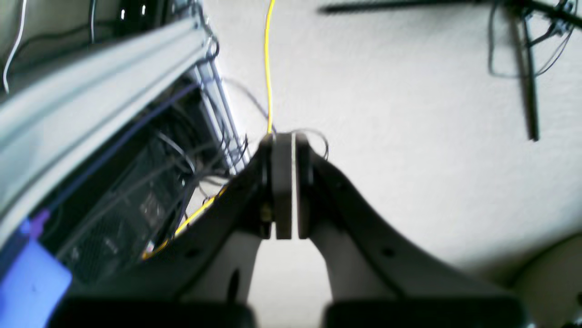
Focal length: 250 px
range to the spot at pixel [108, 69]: 24 cm
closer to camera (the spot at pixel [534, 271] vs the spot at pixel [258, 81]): The spot at pixel [258, 81]
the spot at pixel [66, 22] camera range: 49 cm
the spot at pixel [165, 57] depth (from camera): 33 cm
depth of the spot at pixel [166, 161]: 58 cm
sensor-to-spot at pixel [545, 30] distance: 55 cm
